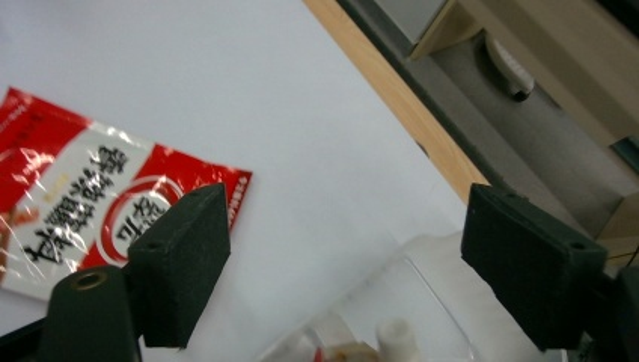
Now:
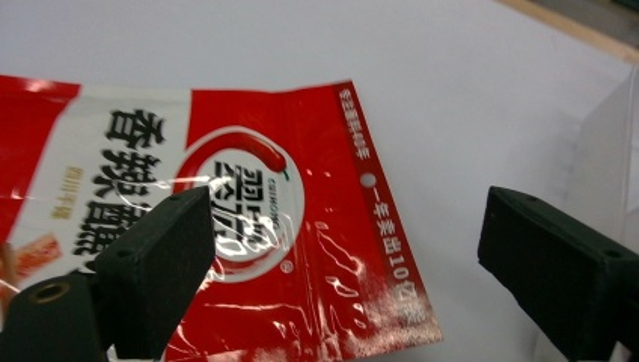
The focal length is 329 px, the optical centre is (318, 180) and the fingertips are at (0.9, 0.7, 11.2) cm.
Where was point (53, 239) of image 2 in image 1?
[37, 210]
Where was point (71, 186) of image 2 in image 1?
[59, 184]
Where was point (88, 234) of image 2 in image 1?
[55, 213]
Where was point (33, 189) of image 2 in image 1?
[40, 181]
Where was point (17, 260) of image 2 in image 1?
[17, 216]
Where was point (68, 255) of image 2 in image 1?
[41, 221]
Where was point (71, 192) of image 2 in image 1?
[57, 188]
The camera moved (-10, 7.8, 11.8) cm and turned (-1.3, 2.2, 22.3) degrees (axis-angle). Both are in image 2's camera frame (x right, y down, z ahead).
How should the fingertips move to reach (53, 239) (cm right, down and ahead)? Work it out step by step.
Match in image 1: (37, 210)
Lens distortion: small
With the camera's turn undone = (37, 210) rotated by (1.3, -2.2, -22.3) degrees = (49, 313)
Shift in y = 313 - 239 = 74 px
Pixels from centre = 313 - 180 = 133 px
Depth = (focal length * move down - pixels from centre * move ahead) / shift = (329 * 7.8 - 133 * 11.8) / 74 = (2566.2 - 1569.4) / 74 = 996.8 / 74 = 13.5 cm
Right of the camera = (x - centre x) * depth / focal length = (53 - 318) * 13.5 / 329 = -10.9 cm
Down from the camera = (y - centre y) * depth / focal length = (239 - 180) * 13.5 / 329 = 2.4 cm
Offset = (right, down, depth) - fingertips = (-10.9, 2.4, 13.5) - (0.9, 0.7, 11.2) = (-11.8, 1.7, 2.3) cm
Between the fingers? no
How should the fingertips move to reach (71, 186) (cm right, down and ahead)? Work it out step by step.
Match in image 1: (59, 184)
Lens distortion: small
With the camera's turn undone = (59, 184) rotated by (1.3, -2.2, -22.3) degrees = (59, 280)
Shift in y = 280 - 186 = 94 px
Pixels from centre = 280 - 180 = 100 px
Depth = (focal length * move down - pixels from centre * move ahead) / shift = (329 * 7.8 - 100 * 11.8) / 94 = (2566.2 - 1180) / 94 = 1386.2 / 94 = 14.7 cm
Right of the camera ~ -11.2 cm
Down from the camera ~ 0.3 cm
Offset = (right, down, depth) - fingertips = (-11.2, 0.3, 14.7) - (0.9, 0.7, 11.2) = (-12.1, -0.4, 3.5) cm
Between the fingers? no
